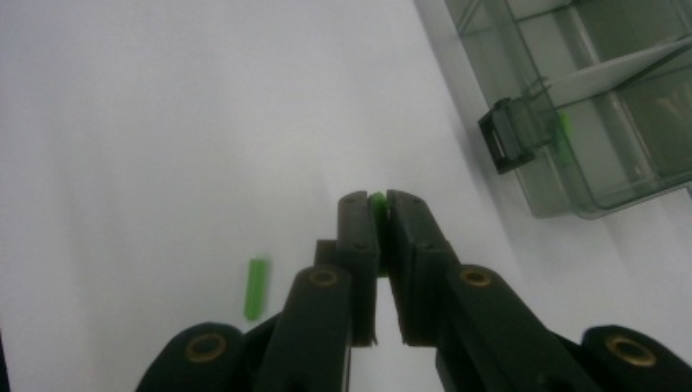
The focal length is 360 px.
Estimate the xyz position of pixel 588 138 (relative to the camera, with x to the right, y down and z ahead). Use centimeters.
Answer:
(11.6, -2.8, 16.8)

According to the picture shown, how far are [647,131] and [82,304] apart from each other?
0.263 meters

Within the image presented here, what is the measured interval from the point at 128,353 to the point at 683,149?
0.812 feet

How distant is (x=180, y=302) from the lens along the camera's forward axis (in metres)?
0.152

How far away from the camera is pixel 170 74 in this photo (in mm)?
167

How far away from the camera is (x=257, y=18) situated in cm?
17.3

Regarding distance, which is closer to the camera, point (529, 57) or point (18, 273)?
point (529, 57)

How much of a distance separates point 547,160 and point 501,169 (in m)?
0.024

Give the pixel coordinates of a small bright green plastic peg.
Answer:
(377, 201)

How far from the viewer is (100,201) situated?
0.157 meters

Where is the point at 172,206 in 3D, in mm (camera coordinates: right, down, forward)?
(-77, 5, 158)

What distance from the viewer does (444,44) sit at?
17.4 cm

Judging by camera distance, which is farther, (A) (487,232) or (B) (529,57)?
(A) (487,232)

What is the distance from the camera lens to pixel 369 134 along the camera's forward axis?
166mm

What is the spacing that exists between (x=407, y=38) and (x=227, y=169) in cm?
10.7

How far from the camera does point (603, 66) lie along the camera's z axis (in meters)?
0.128

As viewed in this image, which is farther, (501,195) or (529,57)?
(501,195)

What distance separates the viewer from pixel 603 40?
167mm
